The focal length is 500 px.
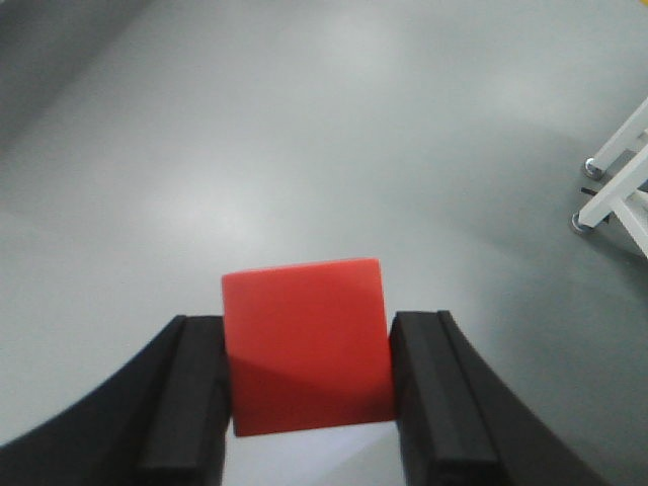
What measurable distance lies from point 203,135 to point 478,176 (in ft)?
2.577

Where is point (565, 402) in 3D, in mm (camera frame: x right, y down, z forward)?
(555, 397, 1108)

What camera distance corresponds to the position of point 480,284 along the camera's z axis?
1.239 meters

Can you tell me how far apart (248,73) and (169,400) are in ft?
5.126

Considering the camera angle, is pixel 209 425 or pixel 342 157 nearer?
pixel 209 425

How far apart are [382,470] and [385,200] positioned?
650 mm

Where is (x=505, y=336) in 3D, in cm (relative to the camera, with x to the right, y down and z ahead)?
(45.1, 26.9, 117.6)

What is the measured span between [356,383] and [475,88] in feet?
5.296

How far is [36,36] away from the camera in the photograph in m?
1.599

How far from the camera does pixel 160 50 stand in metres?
1.598

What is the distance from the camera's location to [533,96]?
157.3 cm

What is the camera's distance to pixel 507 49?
1672 mm

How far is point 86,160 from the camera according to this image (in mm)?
1359

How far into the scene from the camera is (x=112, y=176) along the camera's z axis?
133.7cm

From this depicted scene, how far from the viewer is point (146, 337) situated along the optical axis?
111.9 cm

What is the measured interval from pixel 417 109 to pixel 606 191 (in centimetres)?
56.2

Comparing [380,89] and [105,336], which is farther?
[380,89]

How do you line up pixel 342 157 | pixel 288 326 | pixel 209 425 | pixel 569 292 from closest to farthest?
1. pixel 209 425
2. pixel 288 326
3. pixel 569 292
4. pixel 342 157

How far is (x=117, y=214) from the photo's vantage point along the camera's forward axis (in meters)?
1.276

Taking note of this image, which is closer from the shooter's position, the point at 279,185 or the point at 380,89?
the point at 279,185

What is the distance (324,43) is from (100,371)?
3.891 ft

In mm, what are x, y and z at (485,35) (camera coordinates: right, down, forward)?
(584, -625, 1701)

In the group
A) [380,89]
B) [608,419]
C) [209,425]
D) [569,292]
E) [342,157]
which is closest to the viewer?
[209,425]
